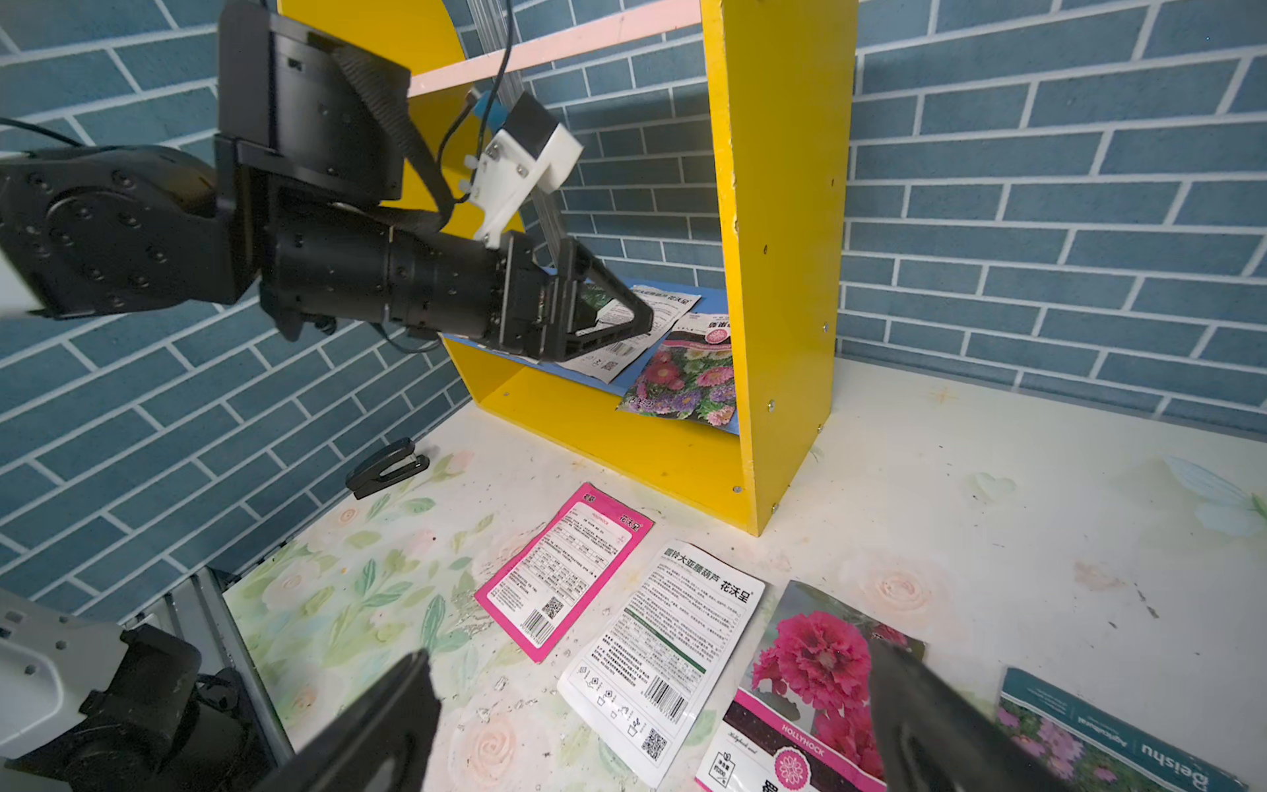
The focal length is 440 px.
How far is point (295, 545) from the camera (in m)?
0.594
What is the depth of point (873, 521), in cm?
44.6
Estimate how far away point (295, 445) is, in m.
0.649
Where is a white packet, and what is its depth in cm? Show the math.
Pixel: (640, 680)
Endpoints: (605, 629), (712, 687)
Size in the image = √((712 − 605)² + (687 − 629)²) = 122 px
Physical size ≈ 10.5 cm
Depth = focal length × physical size ÷ size in the image = 440 × 10.5 ÷ 122 = 37.9 cm
